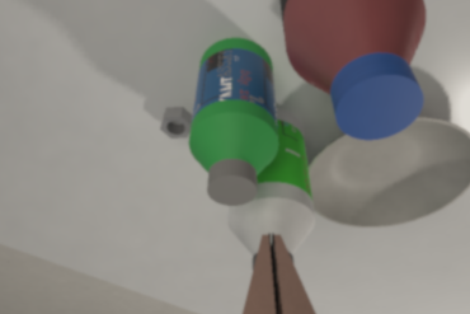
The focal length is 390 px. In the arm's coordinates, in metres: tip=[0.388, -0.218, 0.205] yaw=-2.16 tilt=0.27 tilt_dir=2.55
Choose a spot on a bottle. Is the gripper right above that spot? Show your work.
Bottle: pixel (234, 118)
Spot straight below the gripper: (260, 12)
Gap right in the picture ≈ -0.018 m
Gap up in the picture ≈ -0.022 m
Picture right, in the arm's axes = (cos(yaw), sin(yaw)) = (cos(-2.16), sin(-2.16)) = (-0.556, -0.831)
Picture up, in the arm's axes = (-sin(yaw), cos(yaw)) = (0.831, -0.556)
Move = gap right · picture right + gap up · picture up = -0.018 · (-0.556, -0.831) + (-0.022) · (0.831, -0.556) = (-0.008, 0.027) m
Goal = tip + move = (0.388, -0.218) + (-0.008, 0.027) = (0.380, -0.191) m
Distance to move = √((-0.008)² + 0.027²) = 0.028 m
Lined up (within 0.02 m)? 0.028 ≥ 0.02, so no
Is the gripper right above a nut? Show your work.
Nut: pixel (173, 127)
Spot straight below the gripper: (260, 12)
Gap right in the picture ≈ -0.078 m
Gap up in the picture ≈ -0.107 m
Picture right, in the arm's axes = (cos(yaw), sin(yaw)) = (cos(-2.16), sin(-2.16)) = (-0.556, -0.831)
Picture up, in the arm's axes = (-sin(yaw), cos(yaw)) = (0.831, -0.556)
Move = gap right · picture right + gap up · picture up = -0.078 · (-0.556, -0.831) + (-0.107) · (0.831, -0.556) = (-0.046, 0.124) m
Goal = tip + move = (0.388, -0.218) + (-0.046, 0.124) = (0.342, -0.094) m
Distance to move = √((-0.046)² + 0.124²) = 0.132 m
Lined up (within 0.02 m)? 0.132 ≥ 0.02, so no
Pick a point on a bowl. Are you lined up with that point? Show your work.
Bowl: pixel (394, 174)
Spot straight below the gripper: (260, 12)
Gap right in the picture ≈ 0.144 m
Gap up in the picture ≈ -0.176 m
Picture right, in the arm's axes = (cos(yaw), sin(yaw)) = (cos(-2.16), sin(-2.16)) = (-0.556, -0.831)
Picture up, in the arm's axes = (-sin(yaw), cos(yaw)) = (0.831, -0.556)
Move = gap right · picture right + gap up · picture up = 0.144 · (-0.556, -0.831) + (-0.176) · (0.831, -0.556) = (-0.226, -0.022) m
Goal = tip + move = (0.388, -0.218) + (-0.226, -0.022) = (0.162, -0.240) m
Distance to move = √((-0.226)² + (-0.022)²) = 0.227 m
Lined up (within 0.02 m)? 0.227 ≥ 0.02, so no
